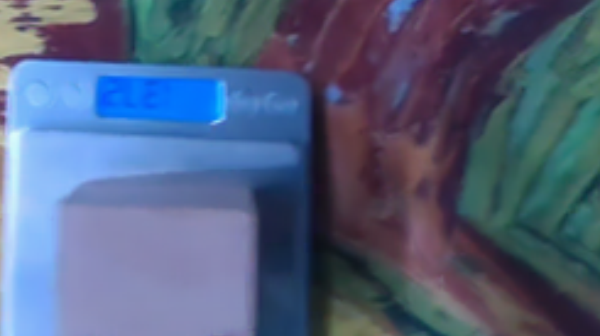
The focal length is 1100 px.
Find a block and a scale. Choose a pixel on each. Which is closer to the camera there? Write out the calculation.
Block: at (157, 234), depth ≈ 31.4 cm
Scale: at (113, 123), depth ≈ 38.1 cm
Depths: 31.4 < 38.1
Answer: block
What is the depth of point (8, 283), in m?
0.380
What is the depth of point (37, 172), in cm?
37.9
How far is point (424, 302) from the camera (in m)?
0.383
